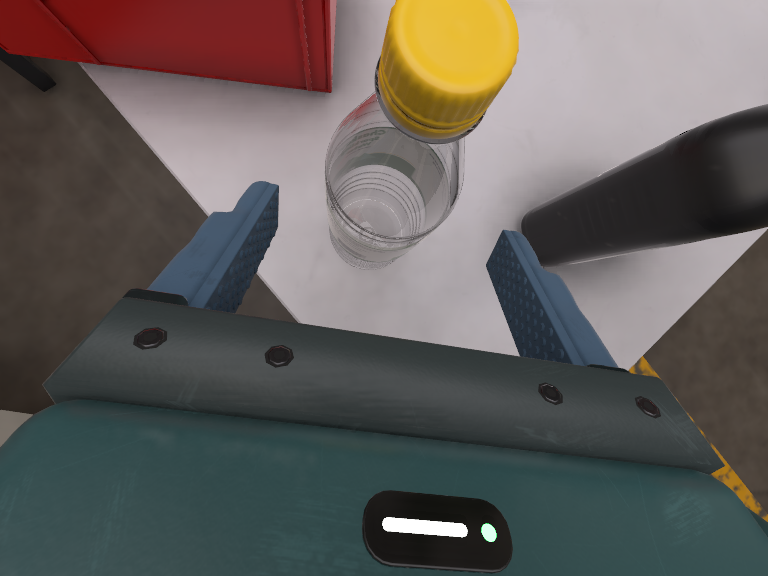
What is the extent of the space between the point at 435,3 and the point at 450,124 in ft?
0.081

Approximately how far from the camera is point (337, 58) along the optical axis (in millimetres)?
296

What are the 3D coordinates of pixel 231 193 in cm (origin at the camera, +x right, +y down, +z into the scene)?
(-12.2, -7.5, 27.8)

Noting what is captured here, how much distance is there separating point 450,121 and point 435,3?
2.4 centimetres

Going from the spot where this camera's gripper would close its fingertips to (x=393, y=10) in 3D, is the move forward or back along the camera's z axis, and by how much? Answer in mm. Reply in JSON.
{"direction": "back", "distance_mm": 74}

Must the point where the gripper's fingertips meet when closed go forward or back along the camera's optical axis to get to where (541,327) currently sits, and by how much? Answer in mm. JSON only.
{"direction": "back", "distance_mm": 42}

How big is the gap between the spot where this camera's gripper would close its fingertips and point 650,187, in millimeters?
141

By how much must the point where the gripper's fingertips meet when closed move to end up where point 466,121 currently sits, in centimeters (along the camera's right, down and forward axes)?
(1.8, -1.6, -6.2)

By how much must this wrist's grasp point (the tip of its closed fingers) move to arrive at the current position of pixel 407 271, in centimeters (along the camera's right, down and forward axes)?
(1.7, 1.2, 14.4)

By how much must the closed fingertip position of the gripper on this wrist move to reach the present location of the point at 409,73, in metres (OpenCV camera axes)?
(0.003, -0.021, -0.074)

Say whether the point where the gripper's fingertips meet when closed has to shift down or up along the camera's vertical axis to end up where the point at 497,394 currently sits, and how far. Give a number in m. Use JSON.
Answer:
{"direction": "down", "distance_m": 0.045}

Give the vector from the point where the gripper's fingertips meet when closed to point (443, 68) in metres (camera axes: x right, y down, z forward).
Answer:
(0.010, -0.022, -0.074)

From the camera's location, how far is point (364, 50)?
299 mm

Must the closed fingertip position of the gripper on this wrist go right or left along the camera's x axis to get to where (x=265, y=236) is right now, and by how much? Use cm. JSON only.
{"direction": "left", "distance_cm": 4.6}

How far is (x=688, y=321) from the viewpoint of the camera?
1187 millimetres

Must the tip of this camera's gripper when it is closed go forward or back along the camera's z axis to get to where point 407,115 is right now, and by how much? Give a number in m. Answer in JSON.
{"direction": "back", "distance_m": 0.060}

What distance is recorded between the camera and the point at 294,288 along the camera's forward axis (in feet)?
0.921

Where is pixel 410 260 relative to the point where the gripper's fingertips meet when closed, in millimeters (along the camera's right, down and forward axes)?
(20, 3, 145)

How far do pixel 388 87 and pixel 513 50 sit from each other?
29 mm

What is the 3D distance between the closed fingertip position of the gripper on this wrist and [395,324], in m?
0.151
